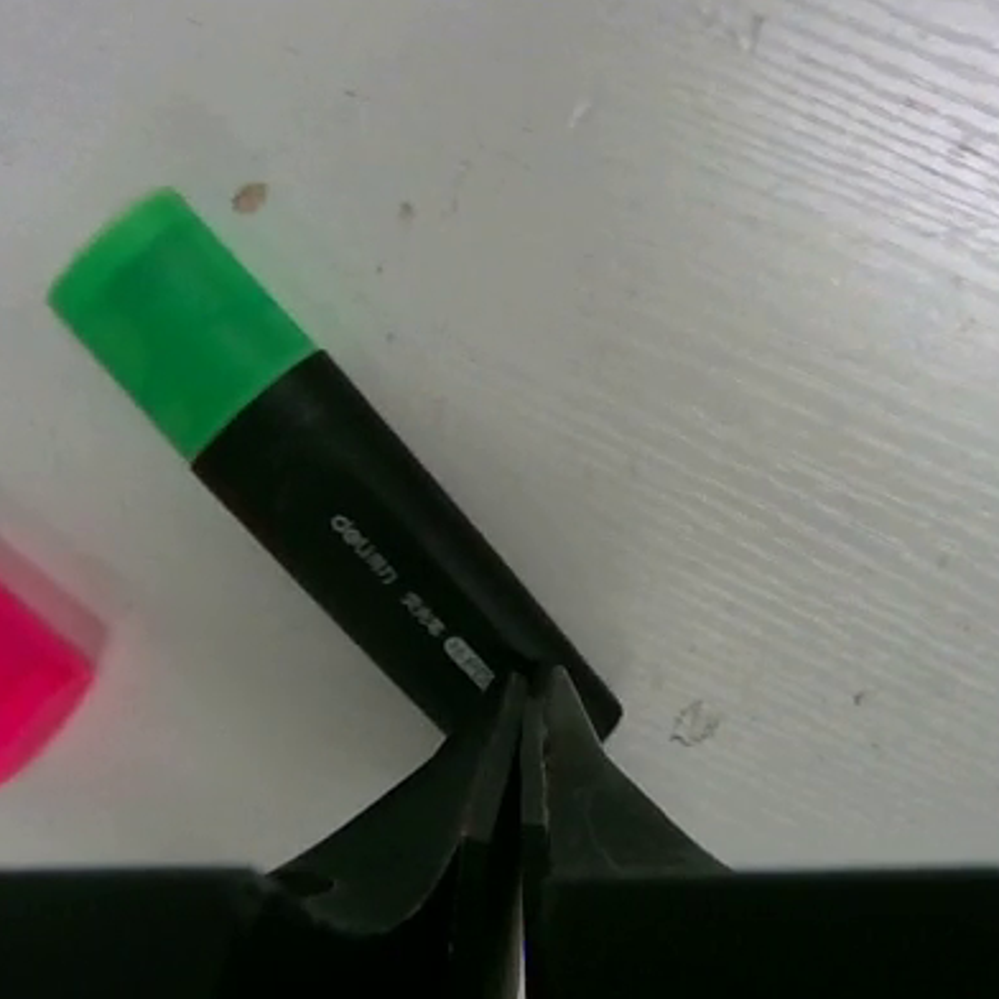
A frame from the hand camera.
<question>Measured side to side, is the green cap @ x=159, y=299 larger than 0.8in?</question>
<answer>Yes</answer>
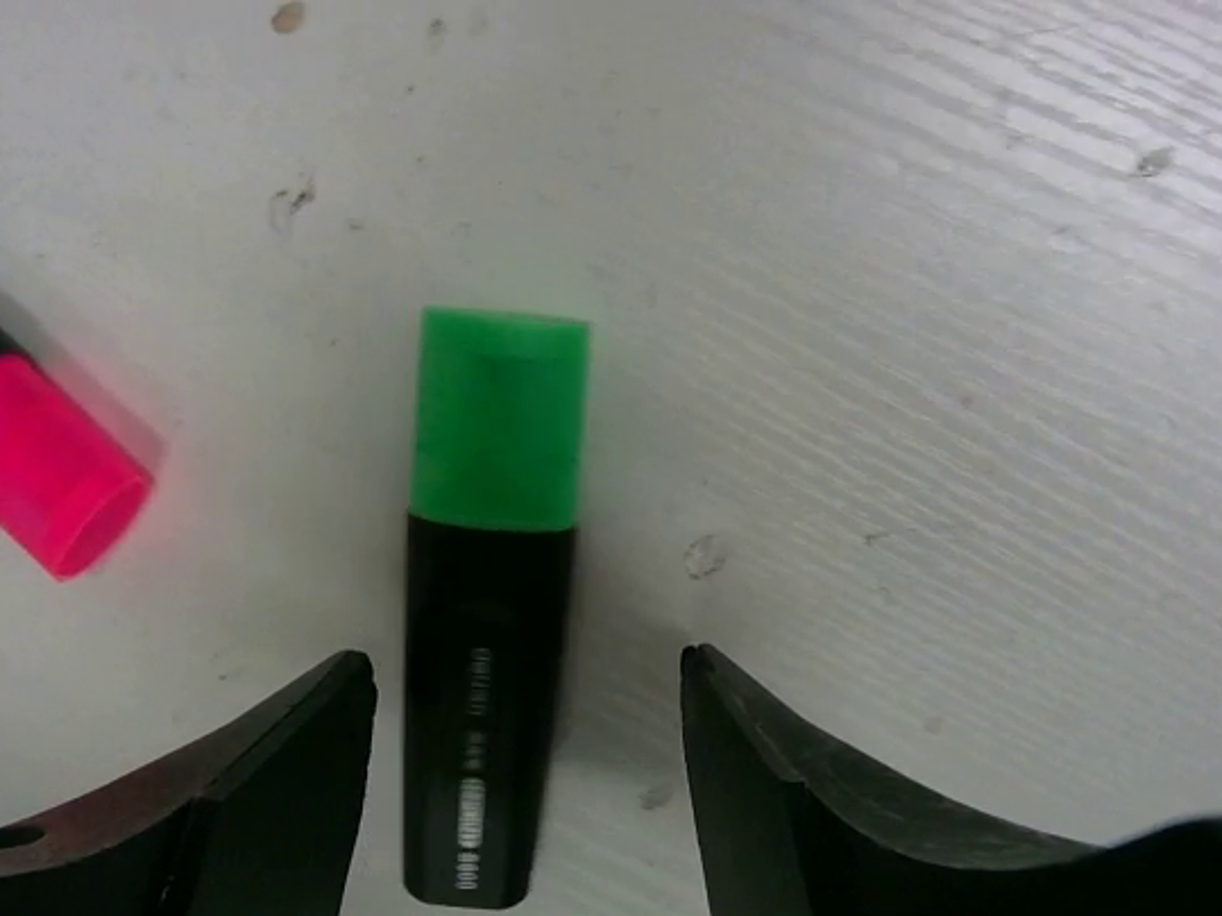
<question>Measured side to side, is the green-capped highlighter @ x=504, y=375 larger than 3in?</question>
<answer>No</answer>
